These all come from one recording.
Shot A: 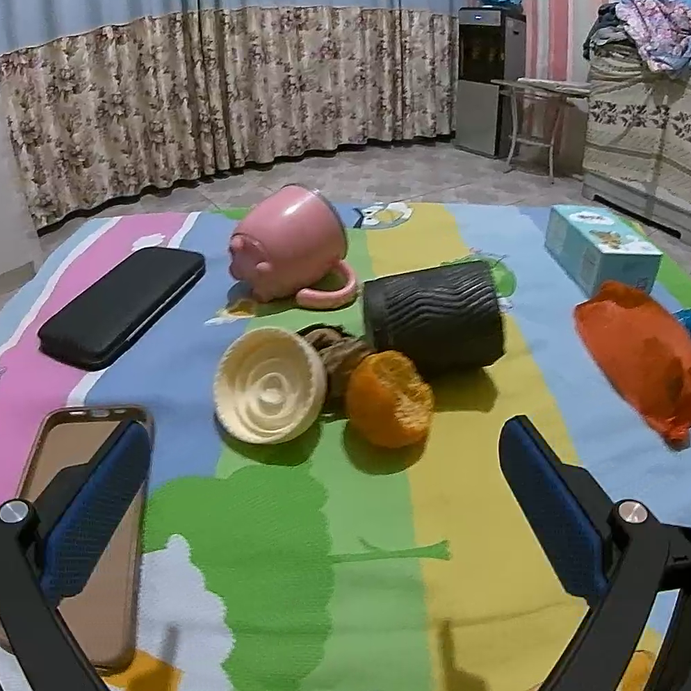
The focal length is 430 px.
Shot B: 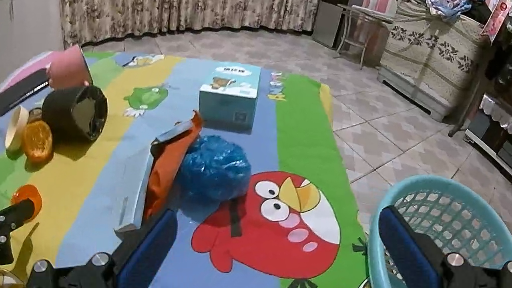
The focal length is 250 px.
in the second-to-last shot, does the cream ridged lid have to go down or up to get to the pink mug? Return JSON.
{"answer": "up"}

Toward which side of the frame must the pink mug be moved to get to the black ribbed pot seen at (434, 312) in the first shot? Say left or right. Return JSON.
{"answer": "right"}

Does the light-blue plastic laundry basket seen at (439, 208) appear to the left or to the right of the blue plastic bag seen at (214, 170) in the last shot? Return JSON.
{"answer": "right"}

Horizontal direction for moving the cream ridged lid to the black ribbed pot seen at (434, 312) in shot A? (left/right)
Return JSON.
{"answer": "right"}

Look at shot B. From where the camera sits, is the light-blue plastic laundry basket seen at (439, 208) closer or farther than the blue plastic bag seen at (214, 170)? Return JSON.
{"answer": "farther"}

